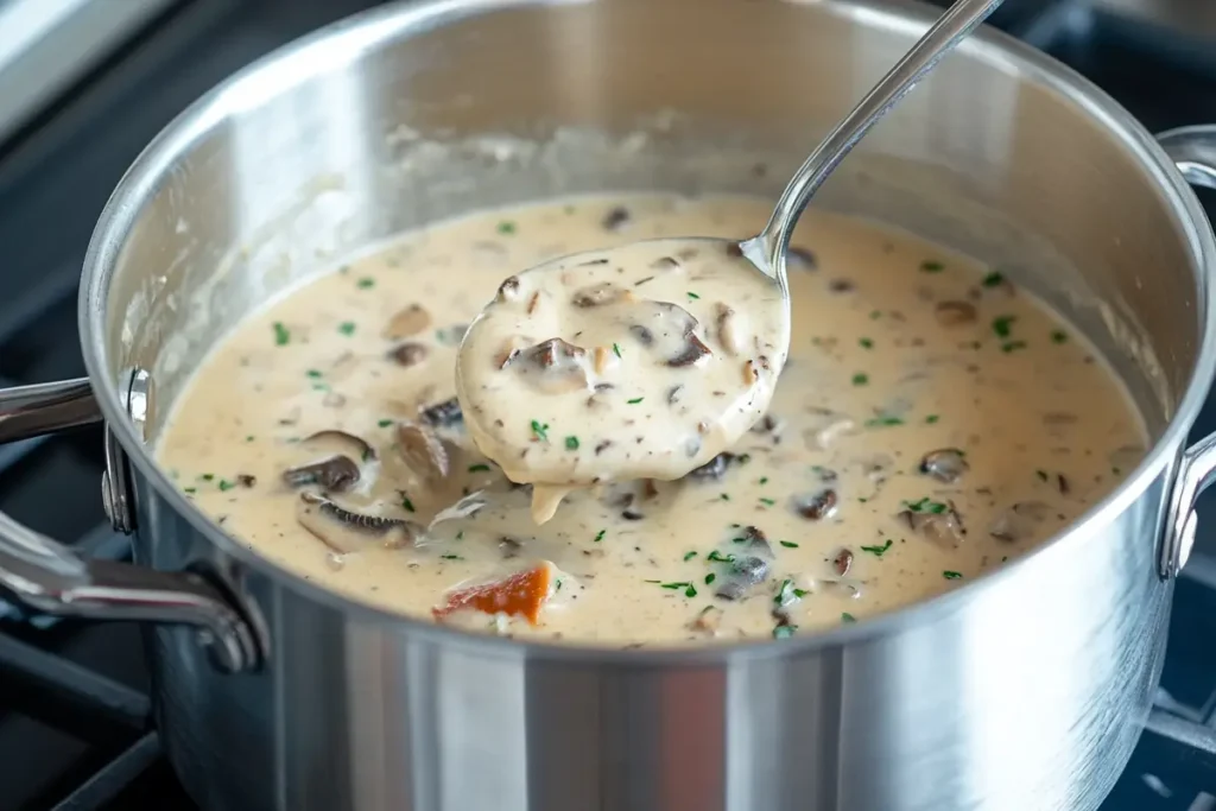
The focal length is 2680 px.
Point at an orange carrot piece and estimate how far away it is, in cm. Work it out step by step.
Position in the image: (504, 595)
Endpoints: (432, 609), (549, 587)
Span in the image = √((549 - 432)² + (609 - 587)²) = 119 px
Physical span ≈ 2.6 cm
Distance = focal length · physical span / span in the image = 2680 · 2.6 / 119 = 58.6 cm
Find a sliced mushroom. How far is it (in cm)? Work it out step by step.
Position in the image: (352, 525)
Endpoints: (296, 513), (416, 539)
Span in the image = √((416 - 296)² + (539 - 513)²) = 123 px
Physical span ≈ 2.8 cm
Distance = focal length · physical span / span in the image = 2680 · 2.8 / 123 = 61.0 cm
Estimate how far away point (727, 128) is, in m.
0.729
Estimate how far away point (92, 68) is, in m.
0.739
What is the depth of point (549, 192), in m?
0.742
